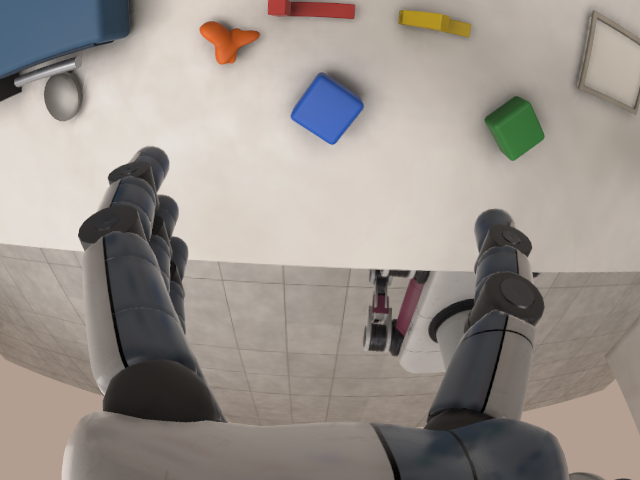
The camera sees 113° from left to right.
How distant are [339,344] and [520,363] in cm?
182.8

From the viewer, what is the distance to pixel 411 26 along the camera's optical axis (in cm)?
24.1

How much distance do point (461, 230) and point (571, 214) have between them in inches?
7.00

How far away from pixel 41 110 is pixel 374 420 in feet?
9.903

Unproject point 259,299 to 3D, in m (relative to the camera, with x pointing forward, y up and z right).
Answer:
(1.577, -0.297, -0.302)

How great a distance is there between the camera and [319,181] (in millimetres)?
343

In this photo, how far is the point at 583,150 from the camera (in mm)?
298

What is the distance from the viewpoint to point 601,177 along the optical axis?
31.7 cm

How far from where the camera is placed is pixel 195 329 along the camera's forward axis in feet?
5.778

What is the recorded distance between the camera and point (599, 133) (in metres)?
0.282

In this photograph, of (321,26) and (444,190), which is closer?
(321,26)

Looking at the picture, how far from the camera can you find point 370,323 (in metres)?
0.982

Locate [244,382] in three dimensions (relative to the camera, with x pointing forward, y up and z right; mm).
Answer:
(2138, -1029, -545)

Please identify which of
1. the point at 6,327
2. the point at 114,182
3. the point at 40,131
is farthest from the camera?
the point at 6,327

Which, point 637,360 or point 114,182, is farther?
point 637,360

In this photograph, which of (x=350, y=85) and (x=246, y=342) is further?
(x=246, y=342)

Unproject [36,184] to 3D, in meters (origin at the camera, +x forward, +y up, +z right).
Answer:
(0.338, 0.081, -0.412)

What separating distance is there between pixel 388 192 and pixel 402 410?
2.646 metres

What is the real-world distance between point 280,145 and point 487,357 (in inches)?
11.46

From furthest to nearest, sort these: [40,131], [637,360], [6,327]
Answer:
[6,327] > [637,360] > [40,131]

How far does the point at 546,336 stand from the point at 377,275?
5.579 feet

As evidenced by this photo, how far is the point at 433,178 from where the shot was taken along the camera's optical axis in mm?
336

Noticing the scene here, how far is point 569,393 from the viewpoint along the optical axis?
2607 mm
